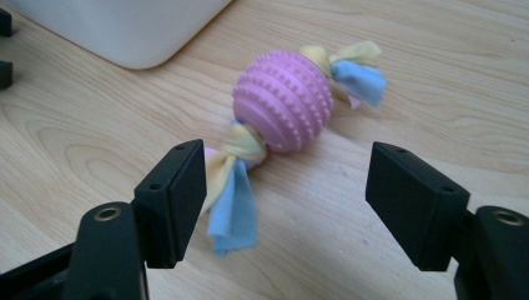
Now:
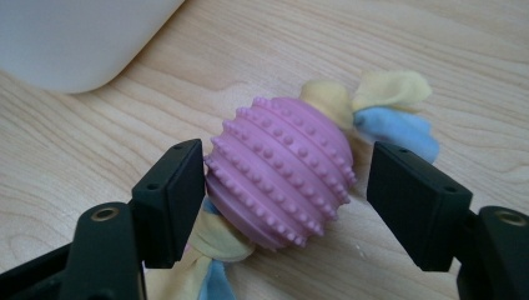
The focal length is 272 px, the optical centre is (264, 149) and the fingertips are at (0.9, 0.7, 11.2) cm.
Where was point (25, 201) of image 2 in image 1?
[99, 139]
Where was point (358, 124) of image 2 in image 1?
[334, 72]
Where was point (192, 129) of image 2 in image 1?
[220, 94]
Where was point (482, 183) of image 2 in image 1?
[433, 128]
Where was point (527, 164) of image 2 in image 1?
[465, 116]
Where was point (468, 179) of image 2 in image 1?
[422, 125]
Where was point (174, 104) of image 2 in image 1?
[207, 78]
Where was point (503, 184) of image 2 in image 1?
[448, 128]
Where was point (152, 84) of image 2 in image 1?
[192, 66]
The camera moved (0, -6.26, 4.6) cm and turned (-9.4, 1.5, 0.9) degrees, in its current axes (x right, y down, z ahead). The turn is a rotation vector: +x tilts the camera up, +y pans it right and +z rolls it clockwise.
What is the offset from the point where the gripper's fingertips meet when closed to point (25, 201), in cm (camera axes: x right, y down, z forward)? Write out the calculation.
Match in image 1: (99, 139)
Lens distortion: small
With the camera's turn undone = (99, 139) rotated by (9.4, -1.5, -0.9) degrees = (85, 96)
Shift in y = 96 − 201 = -105 px
Pixels from centre = 96 − 149 = -53 px
Depth = (focal length × move down − pixels from centre × move ahead) ÷ shift = (272 × (-6.26) − (-53) × 4.6) ÷ (-105) = (-1702.72 − (-243.8)) ÷ (-105) = -1458.92 ÷ (-105) = 13.9 cm
Right of the camera = (x − centre x) × depth ÷ focal length = (25 − 264) × 13.9 ÷ 272 = -12.2 cm
Down from the camera = (y − centre y) × depth ÷ focal length = (201 − 149) × 13.9 ÷ 272 = 2.7 cm
Offset = (right, down, depth) − fingertips = (-12.2, 2.7, 13.9) − (0.9, 0.7, 11.2) = (-13.1, 2.0, 2.7) cm
Between the fingers? no
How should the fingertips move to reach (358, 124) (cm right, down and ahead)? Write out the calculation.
Match in image 1: (334, 72)
Lens distortion: small
With the camera's turn undone = (334, 72) rotated by (9.4, -1.5, -0.9) degrees = (329, 21)
Shift in y = 21 − 124 = -103 px
Pixels from centre = 21 − 149 = -128 px
Depth = (focal length × move down − pixels from centre × move ahead) ÷ shift = (272 × (-6.26) − (-128) × 4.6) ÷ (-103) = (-1702.72 − (-588.8)) ÷ (-103) = -1113.92 ÷ (-103) = 10.8 cm
Right of the camera = (x − centre x) × depth ÷ focal length = (358 − 264) × 10.8 ÷ 272 = 3.7 cm
Down from the camera = (y − centre y) × depth ÷ focal length = (124 − 149) × 10.8 ÷ 272 = -1.0 cm
Offset = (right, down, depth) − fingertips = (3.7, -1.0, 10.8) − (0.9, 0.7, 11.2) = (2.8, -1.7, -0.4) cm
Between the fingers? maybe
